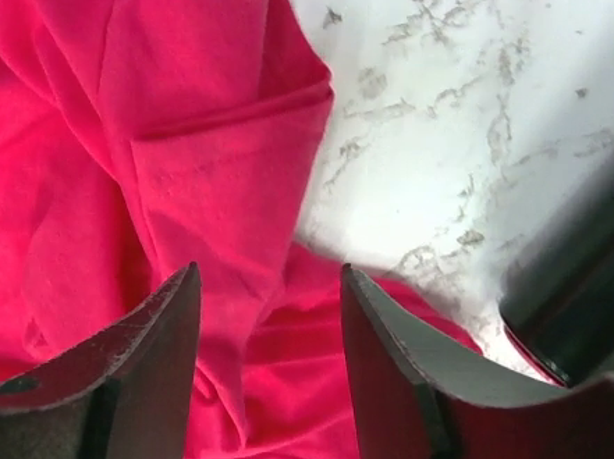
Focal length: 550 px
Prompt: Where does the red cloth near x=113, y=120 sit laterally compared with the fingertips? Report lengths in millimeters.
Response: 50 mm to the left

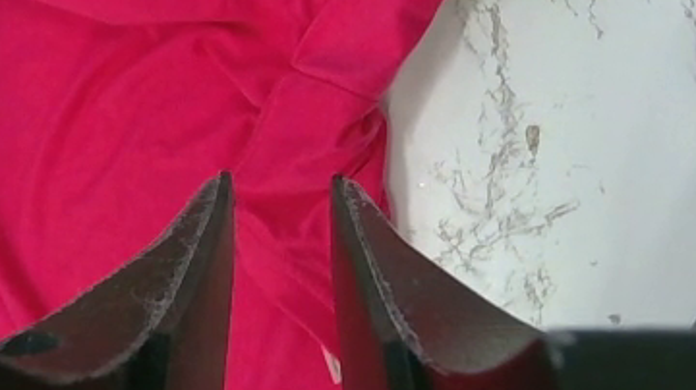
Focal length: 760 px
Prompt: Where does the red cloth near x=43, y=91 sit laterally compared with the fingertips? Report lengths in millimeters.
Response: 165 mm to the left

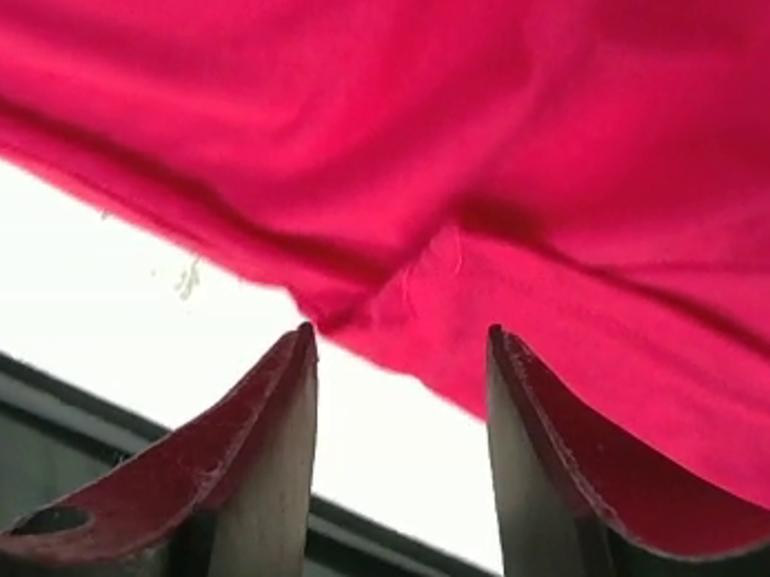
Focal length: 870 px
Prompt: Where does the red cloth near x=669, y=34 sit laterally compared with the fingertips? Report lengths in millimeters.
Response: 62 mm to the right

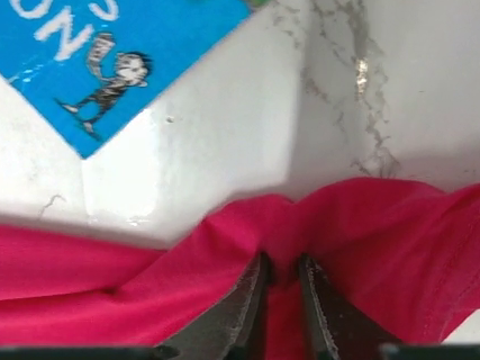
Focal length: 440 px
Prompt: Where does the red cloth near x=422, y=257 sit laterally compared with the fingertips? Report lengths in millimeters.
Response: 45 mm to the right

